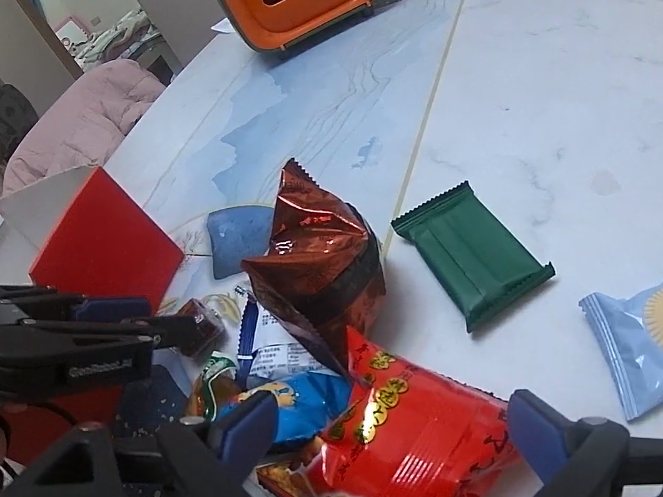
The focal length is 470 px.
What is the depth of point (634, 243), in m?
0.224
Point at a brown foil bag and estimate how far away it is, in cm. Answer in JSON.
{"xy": [318, 277], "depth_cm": 19.6}
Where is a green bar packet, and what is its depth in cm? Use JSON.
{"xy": [474, 257], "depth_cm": 24.0}
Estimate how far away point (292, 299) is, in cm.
19.1
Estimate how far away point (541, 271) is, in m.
0.222
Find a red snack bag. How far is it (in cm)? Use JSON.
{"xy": [419, 444], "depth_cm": 14.6}
